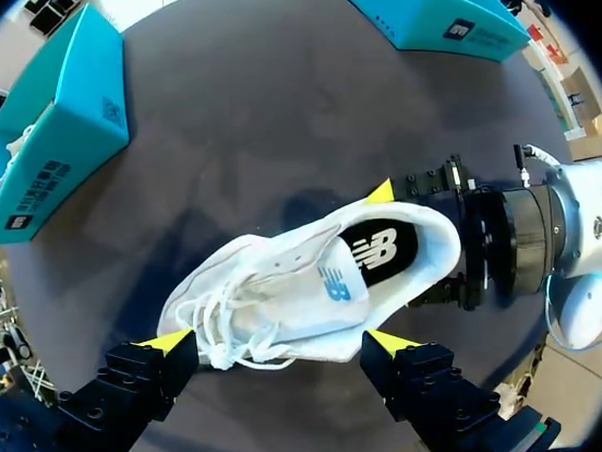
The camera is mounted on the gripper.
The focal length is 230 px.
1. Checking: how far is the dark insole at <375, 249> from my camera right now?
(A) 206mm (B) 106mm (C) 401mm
(A)
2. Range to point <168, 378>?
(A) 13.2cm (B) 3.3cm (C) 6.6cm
(C)
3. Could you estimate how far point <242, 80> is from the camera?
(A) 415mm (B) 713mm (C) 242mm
(C)
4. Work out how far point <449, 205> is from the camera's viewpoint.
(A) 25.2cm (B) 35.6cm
(A)
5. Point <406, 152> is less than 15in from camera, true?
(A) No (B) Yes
(B)
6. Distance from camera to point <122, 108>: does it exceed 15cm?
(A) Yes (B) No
(A)
